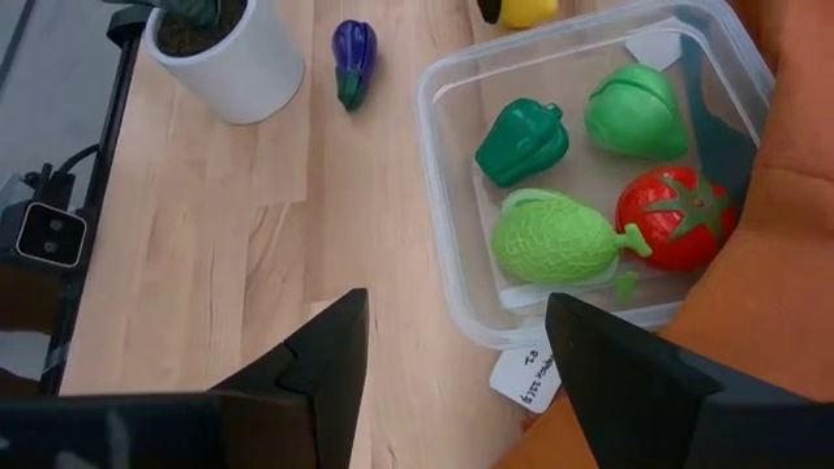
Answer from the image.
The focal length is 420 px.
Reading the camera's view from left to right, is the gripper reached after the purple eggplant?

yes

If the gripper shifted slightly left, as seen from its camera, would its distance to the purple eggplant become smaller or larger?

smaller

